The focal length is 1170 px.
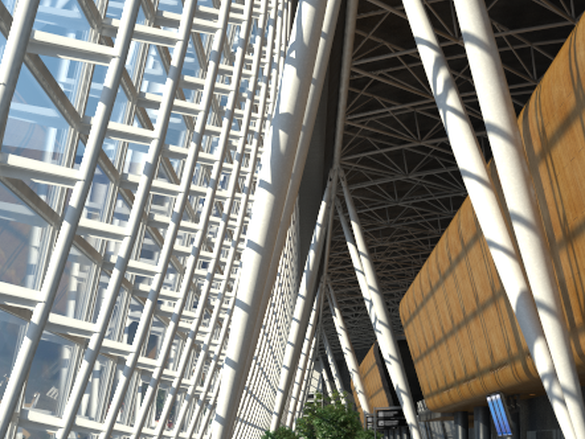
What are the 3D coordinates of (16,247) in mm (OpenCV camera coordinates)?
(-2792, 279, 11884)

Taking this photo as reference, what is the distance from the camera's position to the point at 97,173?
1496cm

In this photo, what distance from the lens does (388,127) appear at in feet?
181

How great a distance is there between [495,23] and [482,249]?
17.8m

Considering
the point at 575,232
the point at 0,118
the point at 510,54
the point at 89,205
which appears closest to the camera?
the point at 0,118

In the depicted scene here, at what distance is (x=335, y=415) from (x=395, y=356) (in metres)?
3.94

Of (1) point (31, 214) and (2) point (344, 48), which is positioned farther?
(2) point (344, 48)

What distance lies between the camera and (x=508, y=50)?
50462 millimetres

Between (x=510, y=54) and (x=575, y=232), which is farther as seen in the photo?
(x=510, y=54)

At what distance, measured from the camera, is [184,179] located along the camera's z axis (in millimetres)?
15973

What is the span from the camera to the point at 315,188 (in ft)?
187

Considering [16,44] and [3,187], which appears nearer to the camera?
[16,44]

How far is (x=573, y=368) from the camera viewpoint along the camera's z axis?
22578mm

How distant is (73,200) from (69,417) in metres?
3.31

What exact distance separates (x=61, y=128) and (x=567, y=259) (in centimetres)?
1207

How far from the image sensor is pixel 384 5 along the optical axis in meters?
37.2

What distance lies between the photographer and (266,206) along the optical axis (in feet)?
73.5

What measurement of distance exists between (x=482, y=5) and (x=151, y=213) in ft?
25.2

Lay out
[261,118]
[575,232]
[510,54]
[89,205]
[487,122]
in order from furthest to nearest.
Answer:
1. [510,54]
2. [261,118]
3. [487,122]
4. [575,232]
5. [89,205]

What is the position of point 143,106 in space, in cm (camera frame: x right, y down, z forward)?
(-201, -149, 1623)

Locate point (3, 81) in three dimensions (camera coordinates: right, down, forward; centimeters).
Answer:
(-187, -88, 779)

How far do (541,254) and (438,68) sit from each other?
19.8 ft

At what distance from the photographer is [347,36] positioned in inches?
1514
